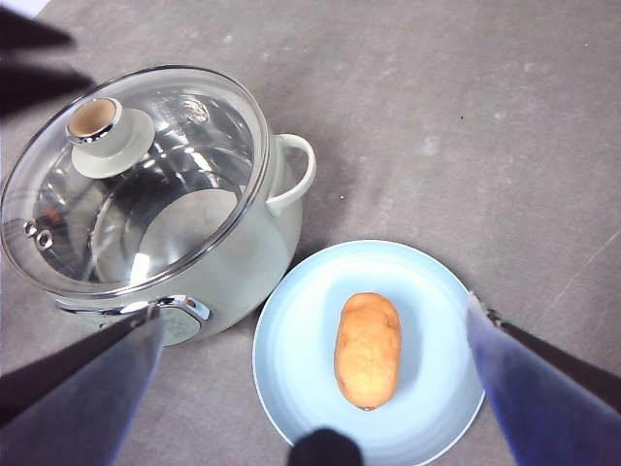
straight-line distance the point at [113, 64] to the point at [151, 348] (inches) = 27.8
the point at [312, 127] to the point at [149, 16] straight line (inches) = 16.0
point-to-point distance the point at [25, 316]–the point at [402, 83] (inches) = 20.3
the point at [113, 64] z distance from camera (inches) = 27.0
the point at [25, 316] depth estimate (inches) = 19.0
the point at [151, 348] distance from lens (inches) = 4.2
